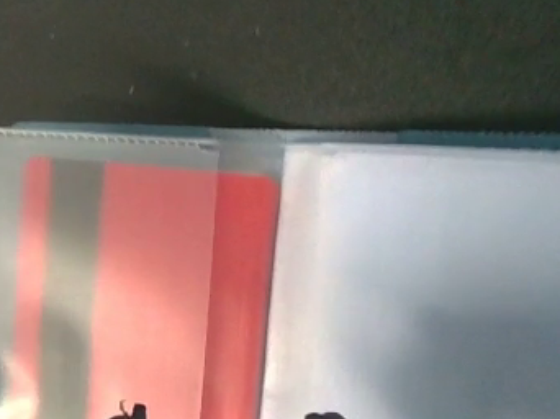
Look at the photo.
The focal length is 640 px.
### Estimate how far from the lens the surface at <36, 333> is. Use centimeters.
Around 12.8 cm.

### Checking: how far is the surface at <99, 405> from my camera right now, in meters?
Around 0.128 m.

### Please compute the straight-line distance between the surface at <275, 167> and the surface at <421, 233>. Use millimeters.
Around 33 mm.

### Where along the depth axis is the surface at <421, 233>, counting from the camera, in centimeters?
Around 11.4 cm.

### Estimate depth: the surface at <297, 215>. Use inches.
Around 5.1 in.

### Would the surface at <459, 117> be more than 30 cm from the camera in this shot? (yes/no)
No.

